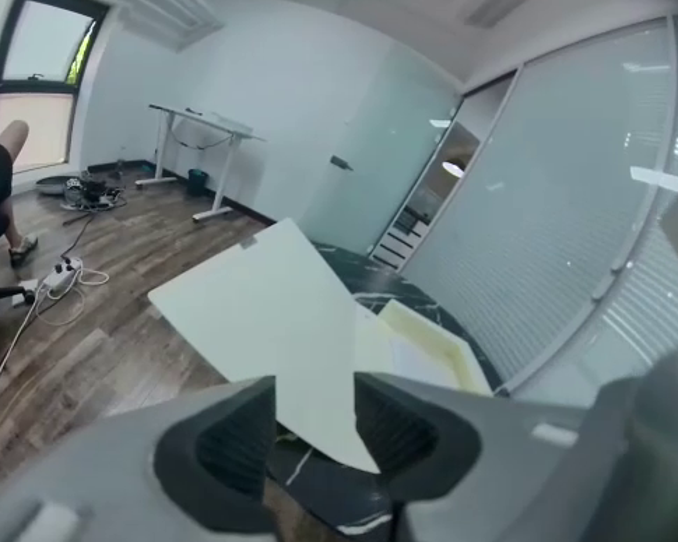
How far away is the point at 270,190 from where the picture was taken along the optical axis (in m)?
2.225

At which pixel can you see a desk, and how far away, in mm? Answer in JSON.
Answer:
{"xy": [208, 122], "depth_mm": 1297}

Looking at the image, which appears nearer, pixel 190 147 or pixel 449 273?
pixel 449 273

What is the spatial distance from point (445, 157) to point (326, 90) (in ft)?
4.849

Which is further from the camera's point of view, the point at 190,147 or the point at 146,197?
the point at 190,147

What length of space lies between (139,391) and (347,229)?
221.9 centimetres

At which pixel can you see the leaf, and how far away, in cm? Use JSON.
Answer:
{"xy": [270, 309], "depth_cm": 23.3}

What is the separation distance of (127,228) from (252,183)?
140.6cm

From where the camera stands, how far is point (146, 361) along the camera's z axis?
638mm

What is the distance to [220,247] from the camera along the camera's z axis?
1563mm

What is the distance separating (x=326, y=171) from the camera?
6.736 feet

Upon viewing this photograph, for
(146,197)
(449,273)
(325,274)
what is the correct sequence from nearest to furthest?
(325,274) → (449,273) → (146,197)

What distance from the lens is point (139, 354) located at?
2.093 feet

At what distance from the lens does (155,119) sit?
1.759 m

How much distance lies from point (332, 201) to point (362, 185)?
0.366 m

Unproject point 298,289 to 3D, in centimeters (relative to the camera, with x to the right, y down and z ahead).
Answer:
(-5.9, 2.8, 30.3)

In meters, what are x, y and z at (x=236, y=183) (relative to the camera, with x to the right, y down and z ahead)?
(-1.171, -1.040, 2.192)

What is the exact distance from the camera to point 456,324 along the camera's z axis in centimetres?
75.6

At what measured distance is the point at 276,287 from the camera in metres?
0.264
